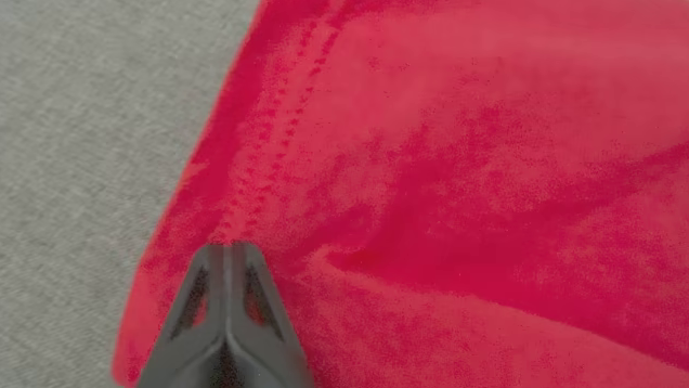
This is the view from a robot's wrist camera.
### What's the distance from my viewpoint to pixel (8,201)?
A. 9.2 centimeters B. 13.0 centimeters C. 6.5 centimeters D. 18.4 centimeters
B

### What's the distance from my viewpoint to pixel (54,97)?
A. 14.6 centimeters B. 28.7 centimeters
A

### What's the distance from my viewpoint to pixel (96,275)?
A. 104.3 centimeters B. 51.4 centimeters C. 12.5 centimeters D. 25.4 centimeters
C

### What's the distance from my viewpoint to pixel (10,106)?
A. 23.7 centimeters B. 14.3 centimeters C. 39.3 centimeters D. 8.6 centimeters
B

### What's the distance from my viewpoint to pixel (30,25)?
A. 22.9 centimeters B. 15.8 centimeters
B

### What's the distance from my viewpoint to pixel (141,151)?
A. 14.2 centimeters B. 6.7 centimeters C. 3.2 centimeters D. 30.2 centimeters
A

